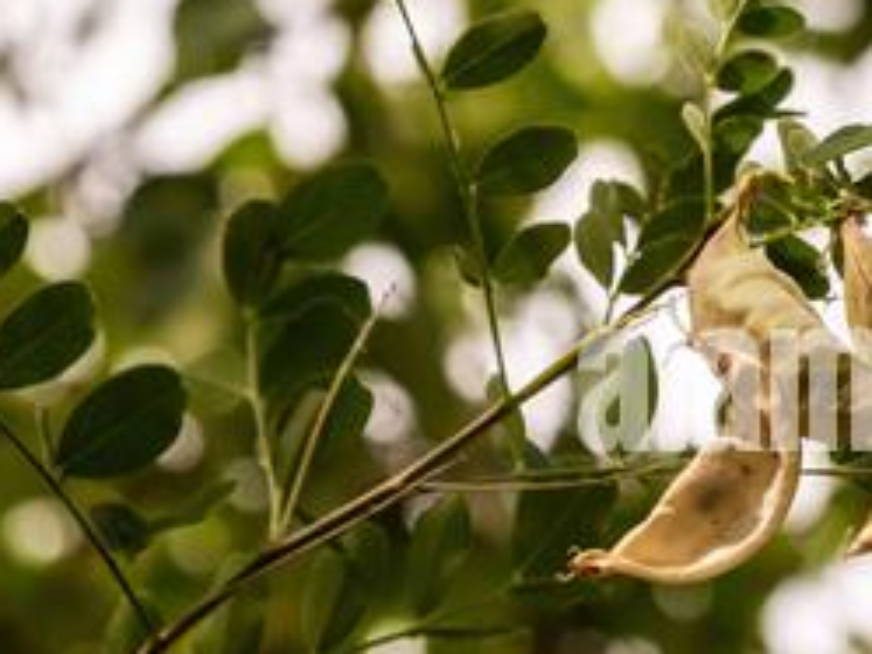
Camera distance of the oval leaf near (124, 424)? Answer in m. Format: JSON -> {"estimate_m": 0.649}
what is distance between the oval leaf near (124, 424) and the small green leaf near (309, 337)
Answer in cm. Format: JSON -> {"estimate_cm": 3.4}
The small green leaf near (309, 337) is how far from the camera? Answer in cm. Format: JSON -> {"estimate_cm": 66.2}
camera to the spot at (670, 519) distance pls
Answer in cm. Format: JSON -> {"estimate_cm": 58.5}
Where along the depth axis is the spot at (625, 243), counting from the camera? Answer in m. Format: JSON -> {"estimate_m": 0.649}
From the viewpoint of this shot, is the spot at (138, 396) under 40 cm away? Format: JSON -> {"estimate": false}
